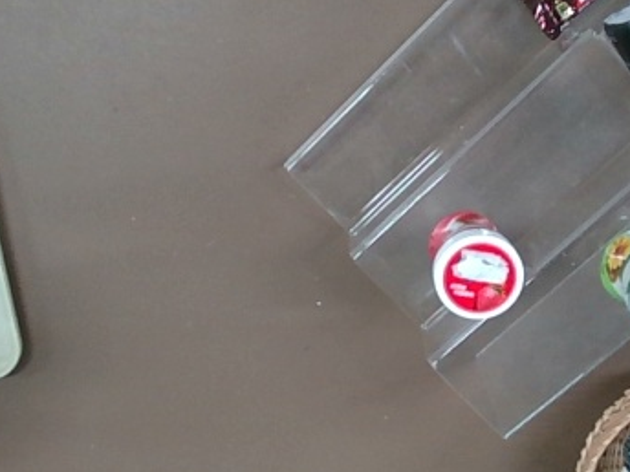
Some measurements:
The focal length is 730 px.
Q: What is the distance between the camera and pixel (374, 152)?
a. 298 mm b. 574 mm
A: b. 574 mm
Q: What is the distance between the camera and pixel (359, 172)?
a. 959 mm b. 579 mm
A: b. 579 mm
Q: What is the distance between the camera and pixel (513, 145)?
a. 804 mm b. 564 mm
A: b. 564 mm
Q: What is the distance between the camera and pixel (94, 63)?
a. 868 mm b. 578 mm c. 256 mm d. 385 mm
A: b. 578 mm
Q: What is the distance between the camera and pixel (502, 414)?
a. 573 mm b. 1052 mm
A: a. 573 mm
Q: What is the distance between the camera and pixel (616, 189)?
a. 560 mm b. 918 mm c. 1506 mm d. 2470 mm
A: a. 560 mm
